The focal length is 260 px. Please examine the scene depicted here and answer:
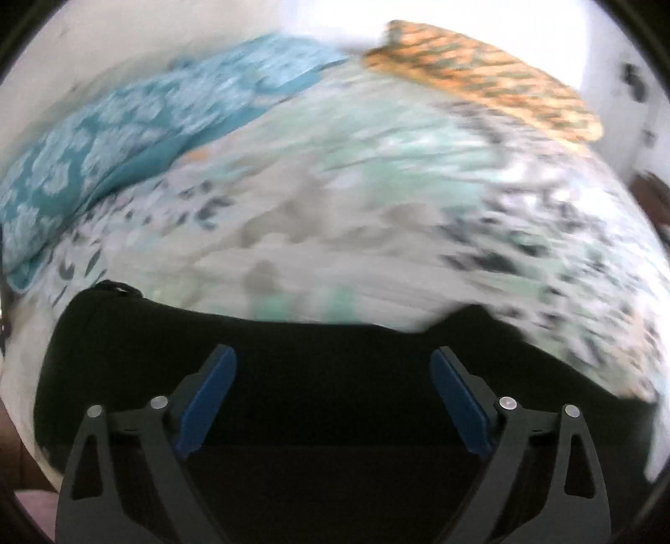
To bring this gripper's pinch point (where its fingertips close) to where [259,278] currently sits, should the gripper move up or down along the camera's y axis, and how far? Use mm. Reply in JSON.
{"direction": "up", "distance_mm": 34}

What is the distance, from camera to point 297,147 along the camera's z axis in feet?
1.134

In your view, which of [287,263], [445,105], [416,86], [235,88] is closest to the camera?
[287,263]

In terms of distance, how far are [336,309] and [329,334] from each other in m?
0.037

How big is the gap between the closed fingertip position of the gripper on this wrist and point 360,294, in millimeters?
81

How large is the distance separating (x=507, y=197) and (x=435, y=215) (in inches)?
6.36

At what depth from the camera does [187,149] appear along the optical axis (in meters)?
0.341

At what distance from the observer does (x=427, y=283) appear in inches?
8.51

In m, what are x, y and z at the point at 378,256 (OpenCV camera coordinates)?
(0.043, -0.019, 0.232)

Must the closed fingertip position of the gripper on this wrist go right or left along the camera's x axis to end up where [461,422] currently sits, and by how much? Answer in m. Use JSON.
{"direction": "right", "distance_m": 0.047}

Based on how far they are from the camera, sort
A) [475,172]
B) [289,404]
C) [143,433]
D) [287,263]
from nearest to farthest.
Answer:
[143,433] < [289,404] < [287,263] < [475,172]

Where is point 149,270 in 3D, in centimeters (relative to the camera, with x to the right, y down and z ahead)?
(-17.7, -0.7, 20.8)

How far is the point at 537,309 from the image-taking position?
200 millimetres

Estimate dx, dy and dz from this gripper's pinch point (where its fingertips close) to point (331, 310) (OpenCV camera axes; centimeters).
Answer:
(0.1, -1.0, 6.4)

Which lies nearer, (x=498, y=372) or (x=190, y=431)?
(x=190, y=431)

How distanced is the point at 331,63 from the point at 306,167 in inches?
32.41

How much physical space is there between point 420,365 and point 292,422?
0.273 feet

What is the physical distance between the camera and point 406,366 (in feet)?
0.474

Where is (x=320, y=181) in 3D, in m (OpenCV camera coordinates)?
(-0.012, -0.115, 0.297)

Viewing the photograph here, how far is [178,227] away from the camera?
0.246 m

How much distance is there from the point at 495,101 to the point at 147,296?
1105mm

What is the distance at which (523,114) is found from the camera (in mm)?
604

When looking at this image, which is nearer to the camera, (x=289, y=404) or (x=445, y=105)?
(x=289, y=404)

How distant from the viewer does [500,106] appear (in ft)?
2.089

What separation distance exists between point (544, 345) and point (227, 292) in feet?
0.949

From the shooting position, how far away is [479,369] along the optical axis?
5.67 inches

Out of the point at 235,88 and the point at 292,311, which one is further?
the point at 235,88
